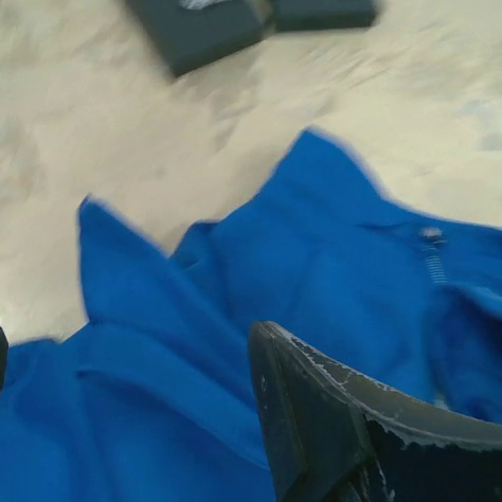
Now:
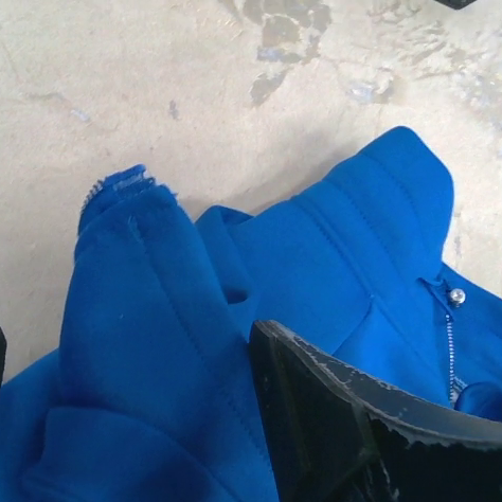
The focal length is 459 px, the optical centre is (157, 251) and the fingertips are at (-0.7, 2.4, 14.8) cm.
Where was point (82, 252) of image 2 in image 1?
[83, 263]
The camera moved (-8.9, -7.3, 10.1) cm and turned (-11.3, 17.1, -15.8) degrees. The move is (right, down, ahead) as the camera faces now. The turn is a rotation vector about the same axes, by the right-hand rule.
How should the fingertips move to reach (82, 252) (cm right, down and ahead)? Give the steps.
Same point in image 1: (83, 263)
Lens distortion: small
Corrected for the turn = (83, 263) rotated by (11.3, -17.1, 15.8) degrees = (-58, 125)
Parallax in x = -58 - 82 = -140 px
Pixels from centre = -58 - 157 = -215 px
Depth = (focal length × move right - pixels from centre × move ahead) / parallax = (459 × (-8.9) - (-215) × 10.1) / (-140) = (-4085.1 - (-2171.5)) / (-140) = -1913.6 / (-140) = 13.7 cm
Right of the camera = (x - centre x) × depth / focal length = (82 - 157) × 13.7 / 459 = -2.2 cm
Down from the camera = (y - centre y) × depth / focal length = (252 - 251) × 13.7 / 459 = 0.0 cm
From the fingertips = (right, down, depth) - fingertips = (-2.2, 0.0, 13.7) - (-0.7, 2.4, 14.8) = (-1.5, -2.4, -1.1) cm
Between the fingers? no
